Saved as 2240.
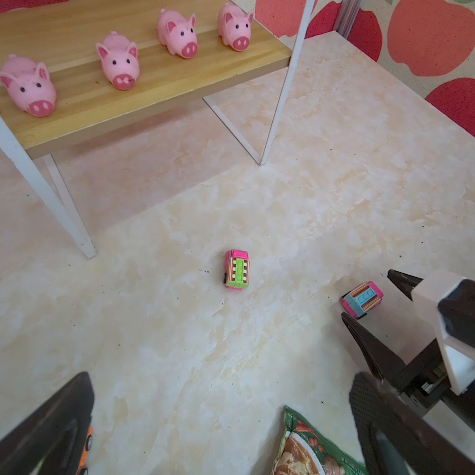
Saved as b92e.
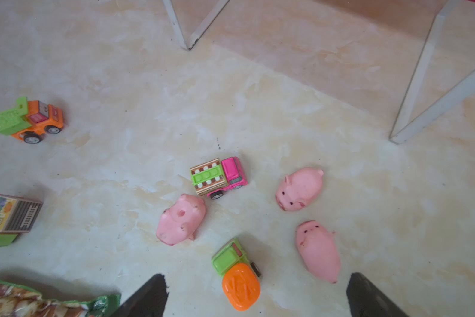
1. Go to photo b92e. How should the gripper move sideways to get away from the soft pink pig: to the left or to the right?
left
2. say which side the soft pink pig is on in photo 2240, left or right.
left
